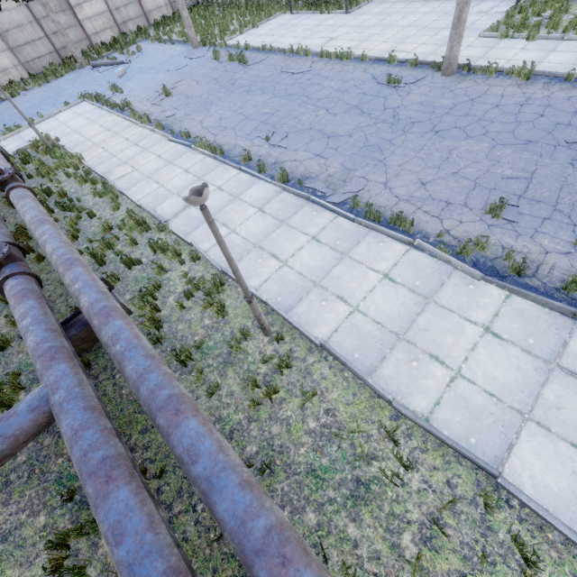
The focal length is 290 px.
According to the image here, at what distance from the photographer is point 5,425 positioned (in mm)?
4188

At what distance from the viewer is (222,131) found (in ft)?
37.6

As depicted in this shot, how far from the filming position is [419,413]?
4.44 meters

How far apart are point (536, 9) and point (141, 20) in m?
31.1

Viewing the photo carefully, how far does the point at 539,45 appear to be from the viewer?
10.9 meters

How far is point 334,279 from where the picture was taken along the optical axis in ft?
20.4

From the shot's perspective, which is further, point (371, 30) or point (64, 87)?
point (64, 87)

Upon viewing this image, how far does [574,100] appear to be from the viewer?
8422mm

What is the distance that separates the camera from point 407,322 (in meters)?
5.34

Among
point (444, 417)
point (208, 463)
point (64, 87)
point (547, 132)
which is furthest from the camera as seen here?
point (64, 87)

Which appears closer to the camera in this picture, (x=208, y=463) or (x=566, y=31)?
(x=208, y=463)

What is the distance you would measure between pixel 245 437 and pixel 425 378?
3.09 meters

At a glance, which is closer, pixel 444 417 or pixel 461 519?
pixel 461 519

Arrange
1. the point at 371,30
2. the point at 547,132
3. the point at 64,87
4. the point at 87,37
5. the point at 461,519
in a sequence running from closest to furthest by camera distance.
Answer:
the point at 461,519 → the point at 547,132 → the point at 371,30 → the point at 64,87 → the point at 87,37

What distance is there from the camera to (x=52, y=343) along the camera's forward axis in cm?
496

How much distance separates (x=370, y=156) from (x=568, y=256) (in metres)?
5.41

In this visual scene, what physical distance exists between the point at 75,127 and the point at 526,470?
817 inches

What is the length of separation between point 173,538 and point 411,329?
4.56m

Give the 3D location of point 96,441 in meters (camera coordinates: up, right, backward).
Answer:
(-2.02, -2.53, -3.81)

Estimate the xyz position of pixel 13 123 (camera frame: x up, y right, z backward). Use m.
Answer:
(9.72, -16.22, -17.05)

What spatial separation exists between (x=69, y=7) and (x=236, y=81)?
840 inches

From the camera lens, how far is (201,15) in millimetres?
24812

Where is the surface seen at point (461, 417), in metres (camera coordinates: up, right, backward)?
(-1.93, 2.58, -4.30)
